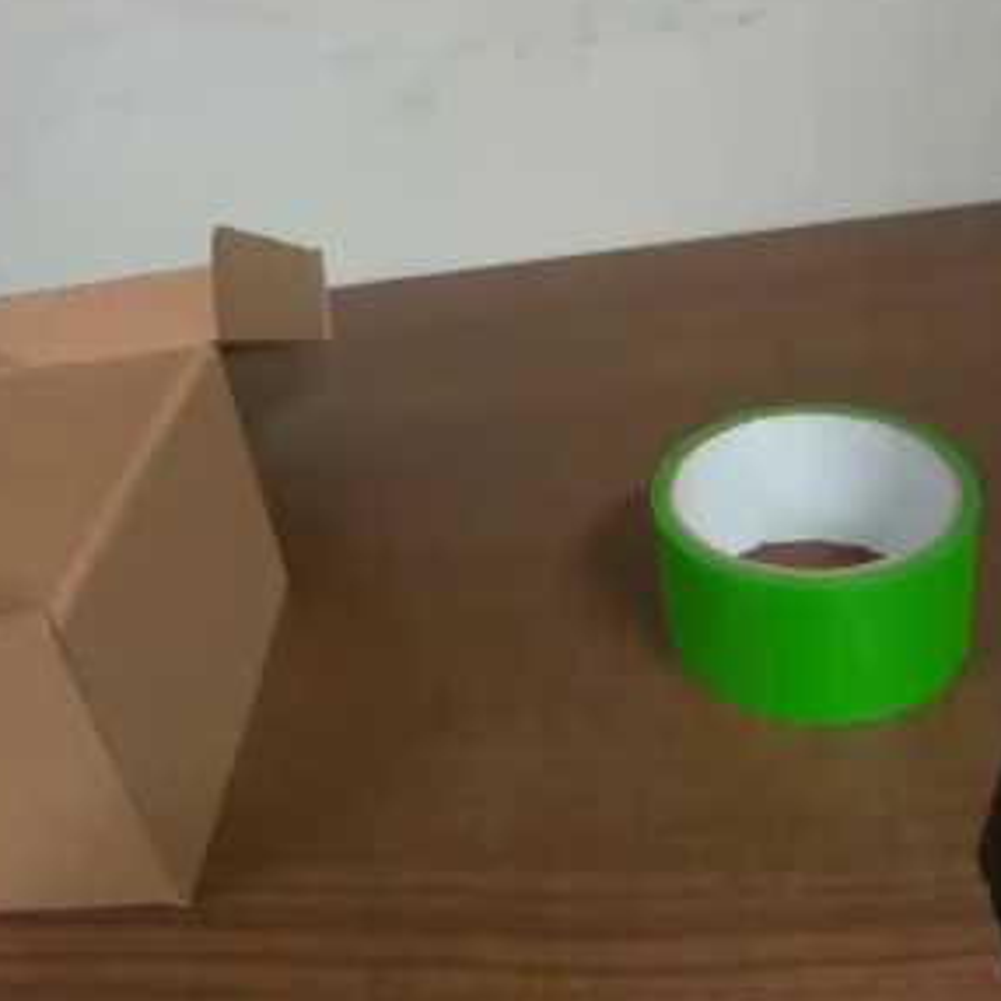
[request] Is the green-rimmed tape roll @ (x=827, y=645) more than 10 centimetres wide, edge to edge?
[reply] No.
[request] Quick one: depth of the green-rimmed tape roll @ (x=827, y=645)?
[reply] 298 millimetres.
